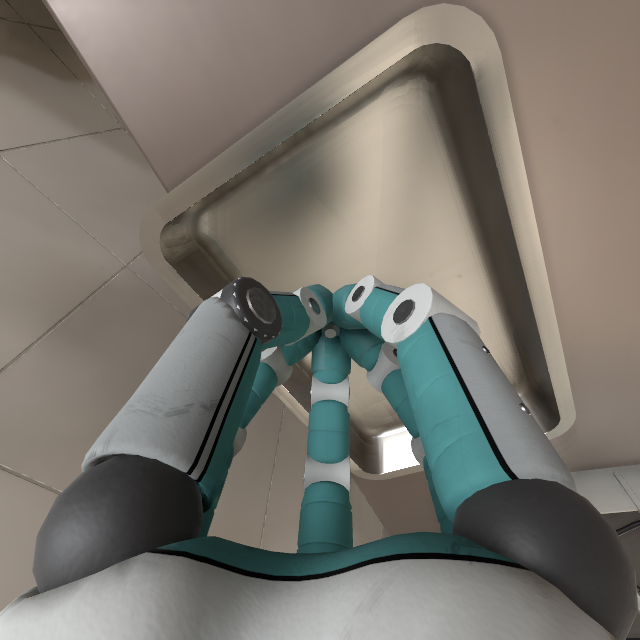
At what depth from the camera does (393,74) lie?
141 mm

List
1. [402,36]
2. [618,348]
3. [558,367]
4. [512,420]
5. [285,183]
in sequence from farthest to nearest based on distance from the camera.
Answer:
1. [618,348]
2. [558,367]
3. [285,183]
4. [402,36]
5. [512,420]

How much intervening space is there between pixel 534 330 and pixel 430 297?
0.496ft

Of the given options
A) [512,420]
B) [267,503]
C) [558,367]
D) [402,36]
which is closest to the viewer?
[512,420]

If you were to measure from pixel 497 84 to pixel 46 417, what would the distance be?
17.53 inches

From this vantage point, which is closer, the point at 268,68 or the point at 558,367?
the point at 268,68

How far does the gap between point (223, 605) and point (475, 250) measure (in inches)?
8.10

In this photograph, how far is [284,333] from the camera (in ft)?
0.303

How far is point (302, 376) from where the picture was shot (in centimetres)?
24.4

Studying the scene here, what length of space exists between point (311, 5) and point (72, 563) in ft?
0.627

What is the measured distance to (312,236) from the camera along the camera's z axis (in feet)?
0.638

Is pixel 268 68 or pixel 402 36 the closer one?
pixel 402 36

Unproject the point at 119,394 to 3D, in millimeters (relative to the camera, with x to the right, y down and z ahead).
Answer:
(-251, 93, 399)

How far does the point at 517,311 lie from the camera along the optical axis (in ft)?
0.648

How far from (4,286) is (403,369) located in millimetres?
461

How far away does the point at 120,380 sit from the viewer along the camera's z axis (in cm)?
40.8

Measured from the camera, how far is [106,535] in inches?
1.39

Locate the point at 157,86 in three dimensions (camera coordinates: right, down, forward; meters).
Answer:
(-0.079, -0.114, 0.155)

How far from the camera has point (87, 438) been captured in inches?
13.71

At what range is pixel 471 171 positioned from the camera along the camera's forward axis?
0.519ft

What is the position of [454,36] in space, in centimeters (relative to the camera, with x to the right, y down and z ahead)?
(4.6, -9.8, 11.0)

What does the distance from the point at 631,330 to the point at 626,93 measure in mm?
158

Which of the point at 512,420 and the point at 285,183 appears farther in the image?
the point at 285,183
